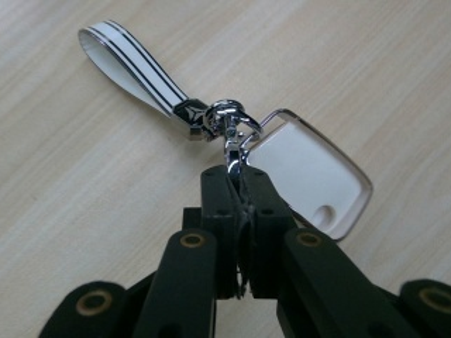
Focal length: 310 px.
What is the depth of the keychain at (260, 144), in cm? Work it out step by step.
Physical size ≈ 17.9 cm
Edges: (79, 36), (365, 207)
Size in the image = √((365 − 79)² + (207 − 36)²) = 333 px
Distance = focal length × physical size / size in the image = 310 × 17.9 / 333 = 16.7 cm
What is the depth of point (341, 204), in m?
0.153
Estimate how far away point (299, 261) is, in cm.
6.3
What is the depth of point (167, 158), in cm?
16.0
